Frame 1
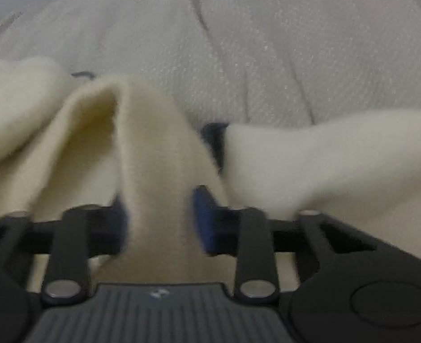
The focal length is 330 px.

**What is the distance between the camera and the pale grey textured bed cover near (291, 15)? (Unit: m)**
0.247m

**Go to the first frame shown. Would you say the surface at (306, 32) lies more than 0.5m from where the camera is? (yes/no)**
no

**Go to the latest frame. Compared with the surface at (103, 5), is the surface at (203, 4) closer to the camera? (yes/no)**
yes

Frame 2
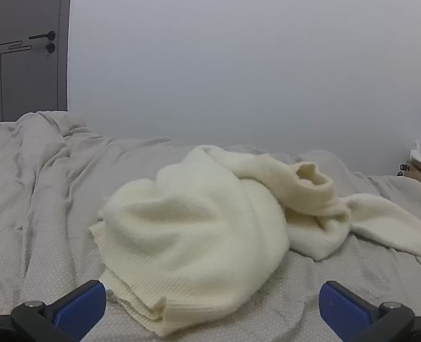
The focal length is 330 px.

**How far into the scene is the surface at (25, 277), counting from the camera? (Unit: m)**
0.364m

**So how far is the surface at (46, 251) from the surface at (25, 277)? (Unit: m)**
0.056m

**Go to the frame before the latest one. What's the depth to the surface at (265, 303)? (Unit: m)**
0.061m

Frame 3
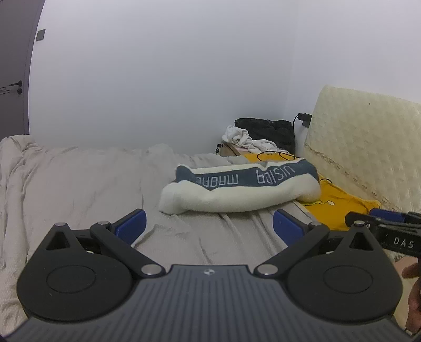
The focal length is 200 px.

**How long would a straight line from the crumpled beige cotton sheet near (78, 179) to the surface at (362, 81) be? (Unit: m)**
1.450m

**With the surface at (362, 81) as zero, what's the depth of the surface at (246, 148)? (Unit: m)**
0.483m

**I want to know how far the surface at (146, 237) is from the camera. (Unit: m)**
0.485m

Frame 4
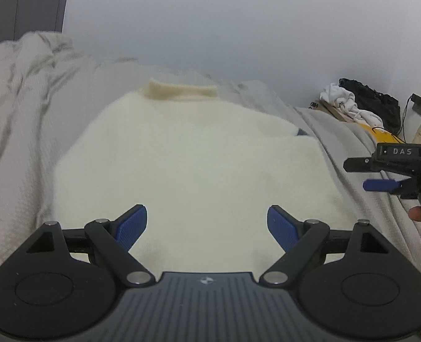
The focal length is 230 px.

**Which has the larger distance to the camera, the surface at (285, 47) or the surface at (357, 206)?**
the surface at (285, 47)

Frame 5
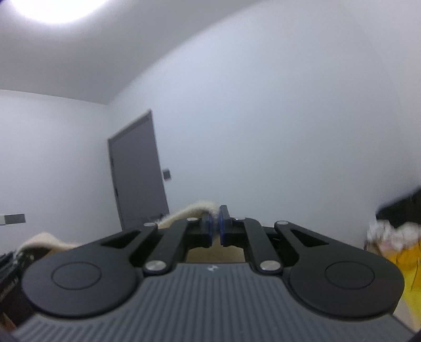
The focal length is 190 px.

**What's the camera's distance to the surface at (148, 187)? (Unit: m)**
1.856m

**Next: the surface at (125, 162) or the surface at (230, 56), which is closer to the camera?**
the surface at (230, 56)

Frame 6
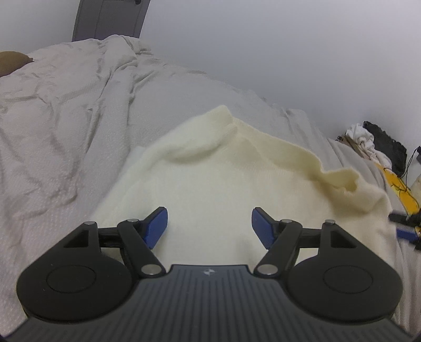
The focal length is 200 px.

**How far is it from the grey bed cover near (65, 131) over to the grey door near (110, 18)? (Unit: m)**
1.498m

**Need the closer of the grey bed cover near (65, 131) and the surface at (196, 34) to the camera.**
the grey bed cover near (65, 131)

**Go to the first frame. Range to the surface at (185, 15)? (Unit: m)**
0.289m

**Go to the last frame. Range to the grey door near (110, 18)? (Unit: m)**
1.061m

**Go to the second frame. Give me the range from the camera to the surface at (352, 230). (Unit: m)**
0.544m

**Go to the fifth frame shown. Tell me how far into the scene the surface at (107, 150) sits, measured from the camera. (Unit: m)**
2.278m

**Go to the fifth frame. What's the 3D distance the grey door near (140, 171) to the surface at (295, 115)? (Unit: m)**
1.547m

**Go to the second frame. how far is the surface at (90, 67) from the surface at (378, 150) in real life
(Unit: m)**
1.333m

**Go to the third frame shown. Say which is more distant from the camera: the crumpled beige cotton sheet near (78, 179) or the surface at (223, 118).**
the surface at (223, 118)

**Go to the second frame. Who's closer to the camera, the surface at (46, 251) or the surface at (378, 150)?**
the surface at (46, 251)

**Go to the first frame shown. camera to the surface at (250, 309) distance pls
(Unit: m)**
0.057m

